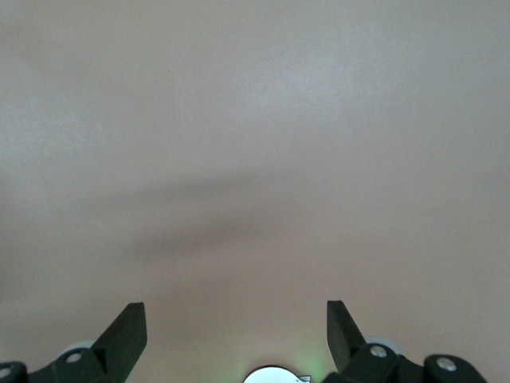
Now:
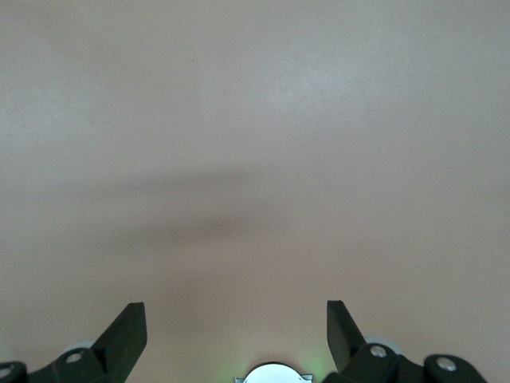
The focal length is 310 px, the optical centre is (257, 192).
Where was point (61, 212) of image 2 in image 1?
[50, 228]
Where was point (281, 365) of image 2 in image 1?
[279, 367]
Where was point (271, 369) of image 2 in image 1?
[268, 372]
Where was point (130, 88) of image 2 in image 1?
[108, 102]
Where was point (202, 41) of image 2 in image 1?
[176, 51]
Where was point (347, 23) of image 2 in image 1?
[318, 24]
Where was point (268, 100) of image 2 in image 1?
[245, 104]
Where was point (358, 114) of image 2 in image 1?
[336, 113]
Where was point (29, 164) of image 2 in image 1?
[14, 183]
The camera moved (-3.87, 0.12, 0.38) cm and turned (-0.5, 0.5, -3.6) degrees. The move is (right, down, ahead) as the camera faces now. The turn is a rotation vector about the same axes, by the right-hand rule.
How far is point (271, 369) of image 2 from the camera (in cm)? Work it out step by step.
Match in image 1: (268, 372)
Lens distortion: small
With the camera's turn undone = (268, 372) rotated by (0.5, -0.5, 3.6) degrees = (254, 369)
Disparity in x = 254 − 271 = -17 px
Pixels from centre = 254 − 257 = -3 px
Depth = (focal length × move right − pixels from centre × move ahead) ÷ disparity = (310 × (-3.87) − (-3) × 0.38) ÷ (-17) = (-1199.7 − (-1.14)) ÷ (-17) = -1198.56 ÷ (-17) = 70.5 cm
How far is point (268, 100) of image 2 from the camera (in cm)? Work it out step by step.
Match in image 1: (245, 104)
Lens distortion: small
With the camera's turn undone = (245, 104) rotated by (0.5, -0.5, 3.6) degrees = (248, 100)
Disparity in x = 248 − 268 = -20 px
Pixels from centre = 248 − 257 = -9 px
Depth = (focal length × move right − pixels from centre × move ahead) ÷ disparity = (310 × (-3.87) − (-9) × 0.38) ÷ (-20) = (-1199.7 − (-3.42)) ÷ (-20) = -1196.28 ÷ (-20) = 59.8 cm
